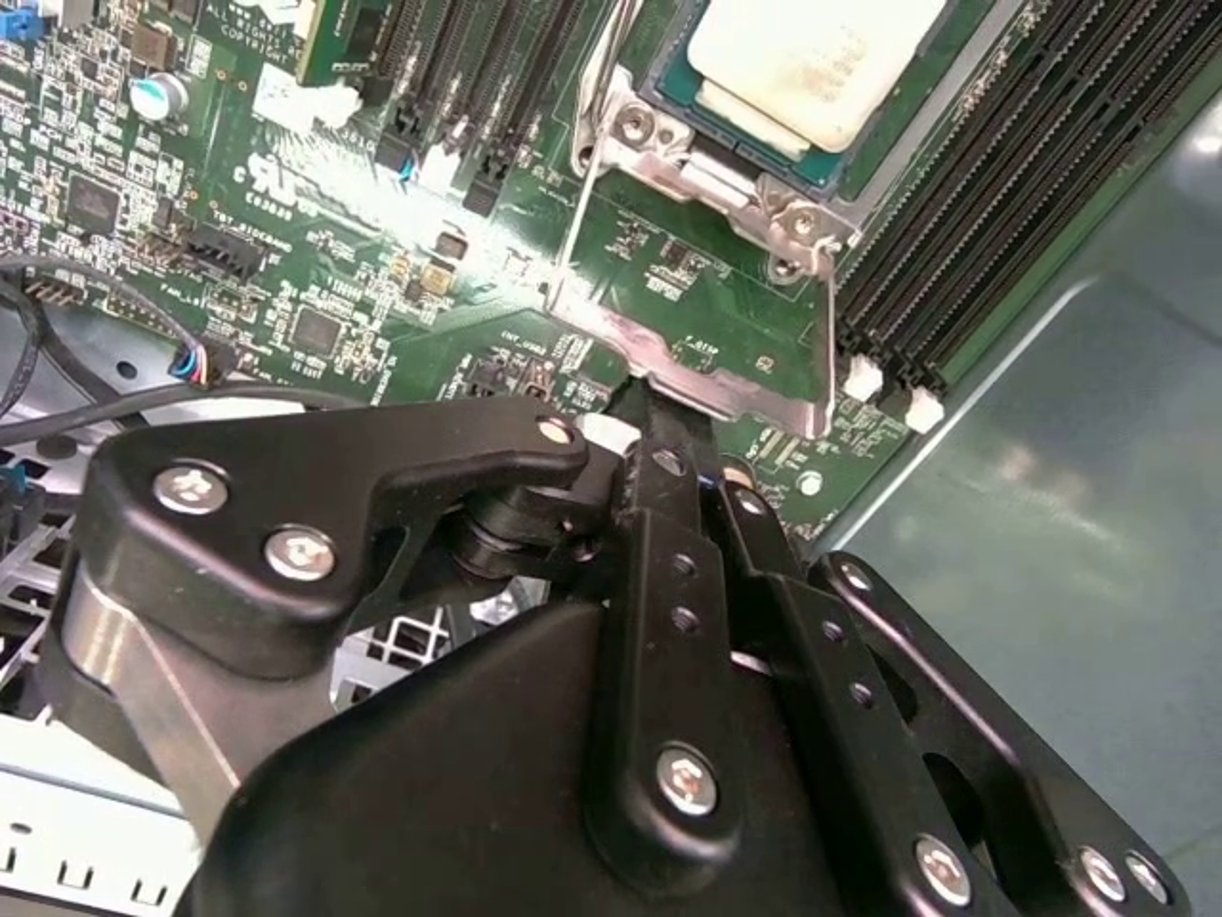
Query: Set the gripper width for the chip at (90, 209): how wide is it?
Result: 1.2 cm
